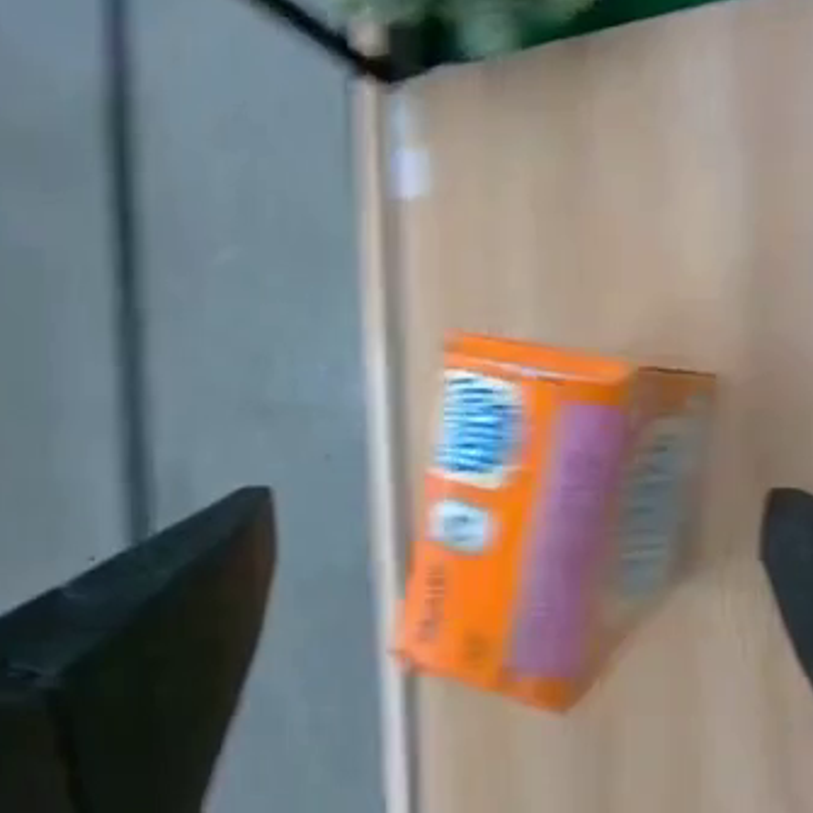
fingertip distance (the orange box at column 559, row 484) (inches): 1.7
